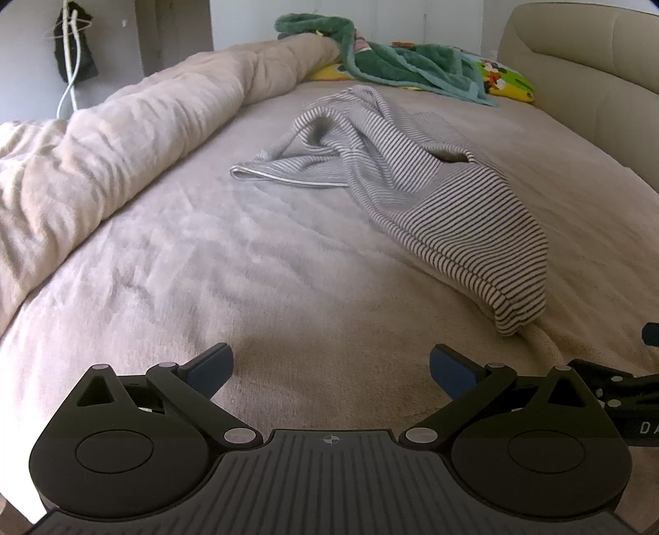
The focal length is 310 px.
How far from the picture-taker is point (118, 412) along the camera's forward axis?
0.192 feet

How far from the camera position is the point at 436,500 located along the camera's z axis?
0.04m

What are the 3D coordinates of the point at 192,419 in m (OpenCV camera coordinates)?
(-0.034, 0.036, 0.064)

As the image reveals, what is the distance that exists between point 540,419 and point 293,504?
59 millimetres

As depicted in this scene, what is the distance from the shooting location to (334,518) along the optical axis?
39 millimetres

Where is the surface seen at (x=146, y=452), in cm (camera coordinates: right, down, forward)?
(-3.9, 3.8, 4.9)

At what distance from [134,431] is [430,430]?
0.07 metres

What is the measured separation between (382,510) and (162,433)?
49 mm

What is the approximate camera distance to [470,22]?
164.6 cm

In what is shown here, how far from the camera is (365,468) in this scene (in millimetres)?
52

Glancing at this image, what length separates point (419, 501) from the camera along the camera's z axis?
0.04 m

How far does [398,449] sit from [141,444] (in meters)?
0.06

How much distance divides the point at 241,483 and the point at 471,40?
277.1 centimetres

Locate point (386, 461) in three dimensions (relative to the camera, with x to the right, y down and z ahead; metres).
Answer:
(0.011, 0.038, 0.053)

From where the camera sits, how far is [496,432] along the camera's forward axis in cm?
5.7

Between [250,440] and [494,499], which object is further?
[250,440]

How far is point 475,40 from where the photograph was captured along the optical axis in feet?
5.74

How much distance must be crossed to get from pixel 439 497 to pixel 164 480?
5.0 cm

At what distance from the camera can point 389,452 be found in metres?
0.06
